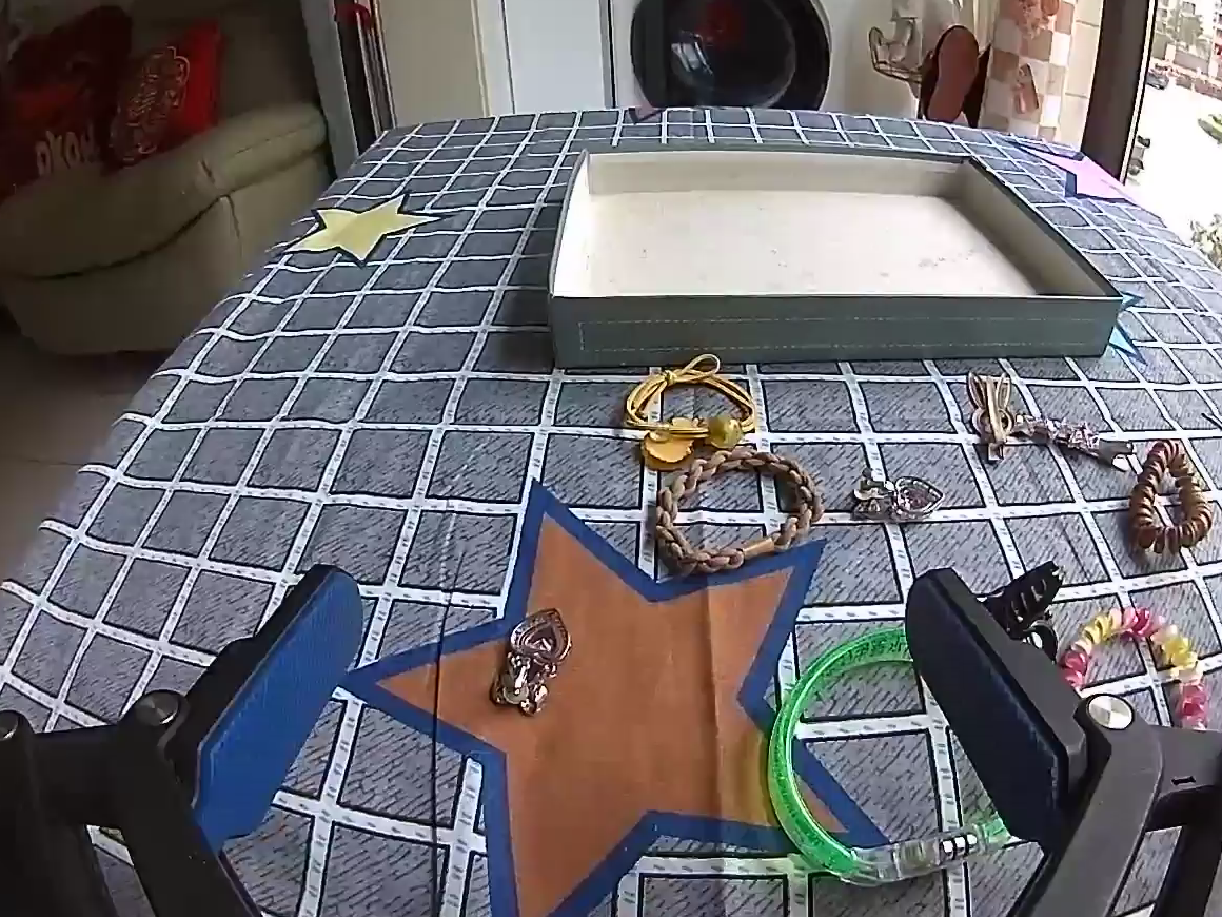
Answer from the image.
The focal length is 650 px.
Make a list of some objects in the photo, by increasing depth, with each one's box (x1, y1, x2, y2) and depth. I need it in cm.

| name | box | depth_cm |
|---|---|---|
| green bangle | [767, 629, 1010, 885] | 12.1 |
| silver pendant | [490, 608, 571, 715] | 18.0 |
| brown braided bracelet | [1128, 440, 1213, 554] | 18.4 |
| brown braided bracelet | [654, 447, 824, 575] | 21.3 |
| silver pendant | [851, 467, 944, 523] | 21.6 |
| yellow cord bracelet | [625, 354, 757, 471] | 24.3 |
| gray shallow box | [550, 144, 1121, 368] | 36.5 |
| red cushion | [106, 21, 222, 167] | 122.5 |

